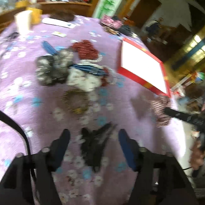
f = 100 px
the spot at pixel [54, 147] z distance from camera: 2.9in
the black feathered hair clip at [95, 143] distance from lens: 7.5in
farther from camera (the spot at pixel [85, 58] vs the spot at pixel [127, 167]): The spot at pixel [85, 58]
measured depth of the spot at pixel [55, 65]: 6.6in
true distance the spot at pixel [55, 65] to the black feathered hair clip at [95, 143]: 7.1in
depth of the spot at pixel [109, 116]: 9.0in
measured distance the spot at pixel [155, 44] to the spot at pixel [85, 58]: 122.1in
